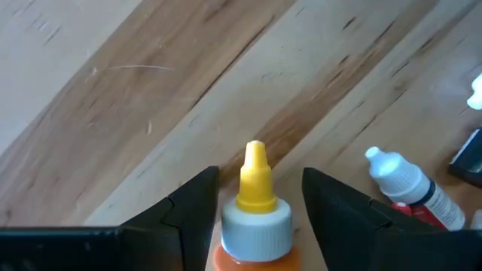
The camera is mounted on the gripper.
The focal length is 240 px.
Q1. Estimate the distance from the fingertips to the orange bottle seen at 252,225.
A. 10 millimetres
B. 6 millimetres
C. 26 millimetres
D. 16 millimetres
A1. C

